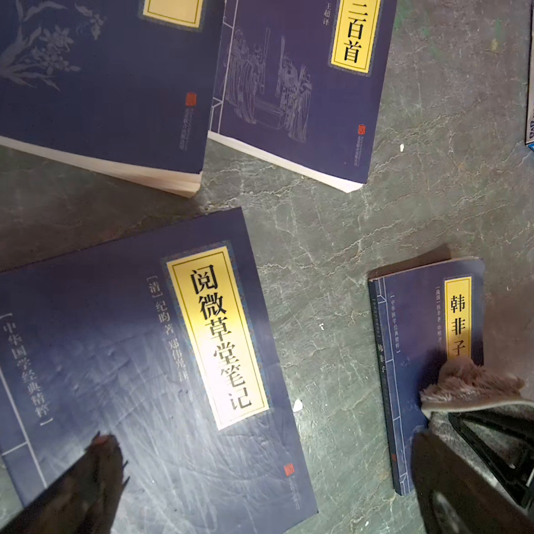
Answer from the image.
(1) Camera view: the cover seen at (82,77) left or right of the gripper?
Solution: Left
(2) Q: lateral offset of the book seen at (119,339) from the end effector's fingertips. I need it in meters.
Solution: Left 0.070 meters
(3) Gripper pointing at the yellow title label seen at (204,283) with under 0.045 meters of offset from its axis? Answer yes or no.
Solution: Yes
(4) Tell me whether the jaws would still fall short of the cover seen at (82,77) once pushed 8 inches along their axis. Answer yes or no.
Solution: No
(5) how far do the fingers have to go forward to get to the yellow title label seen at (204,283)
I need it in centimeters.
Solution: About 7.4 centimeters
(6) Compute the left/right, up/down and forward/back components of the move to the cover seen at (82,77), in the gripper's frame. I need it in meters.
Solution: Left 0.093 meters / up 0.100 meters / forward 0.119 meters
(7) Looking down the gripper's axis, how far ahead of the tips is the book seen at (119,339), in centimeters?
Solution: About 5.5 centimeters
